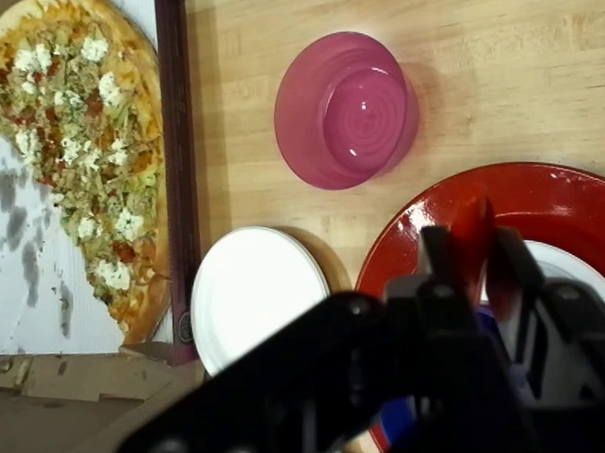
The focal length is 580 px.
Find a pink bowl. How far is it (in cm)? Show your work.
Pixel: (347, 108)
Edges: (309, 46), (374, 175)
Span in the image = √((374 − 309)² + (175 − 46)²) = 144 px
True span ≈ 11.2 cm
Depth = focal length × true span / span in the image = 580 × 11.2 / 144 = 45.1 cm
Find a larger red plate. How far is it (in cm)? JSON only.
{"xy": [570, 210], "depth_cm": 37.2}
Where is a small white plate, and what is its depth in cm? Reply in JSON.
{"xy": [260, 285], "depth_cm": 51.7}
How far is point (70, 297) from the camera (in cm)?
66.6
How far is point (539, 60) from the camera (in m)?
0.400
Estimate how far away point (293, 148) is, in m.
0.459
